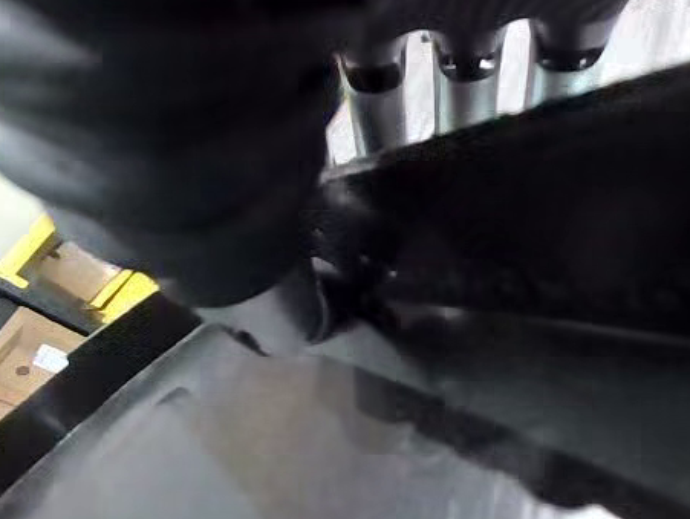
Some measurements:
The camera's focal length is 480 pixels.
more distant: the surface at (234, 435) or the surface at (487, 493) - The surface at (234, 435)
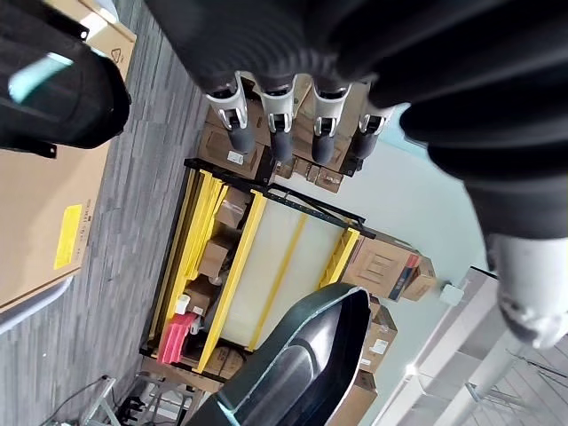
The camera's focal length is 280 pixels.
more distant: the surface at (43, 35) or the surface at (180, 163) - The surface at (180, 163)
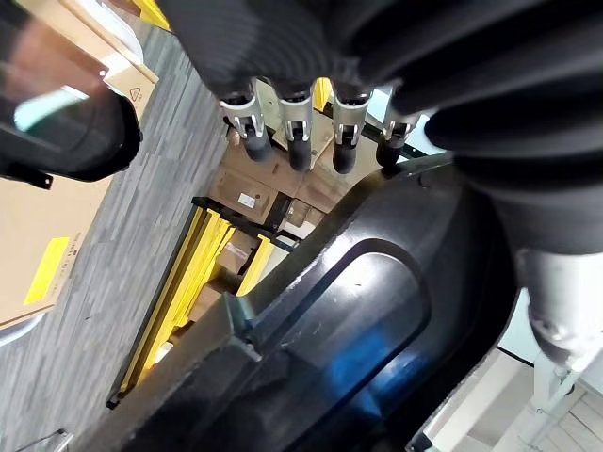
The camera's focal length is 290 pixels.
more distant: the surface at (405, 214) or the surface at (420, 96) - The surface at (405, 214)
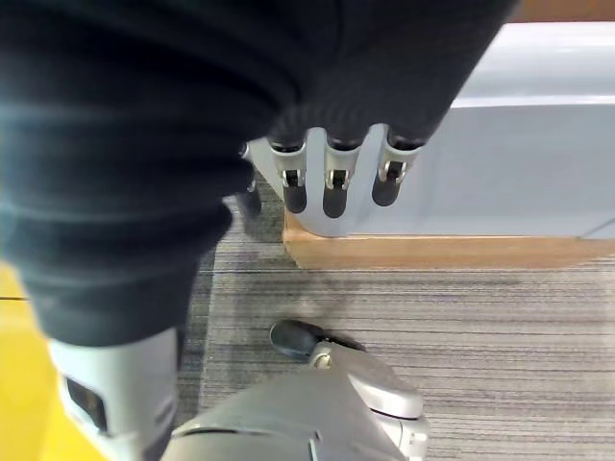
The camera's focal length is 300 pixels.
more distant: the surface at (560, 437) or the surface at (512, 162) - The surface at (560, 437)
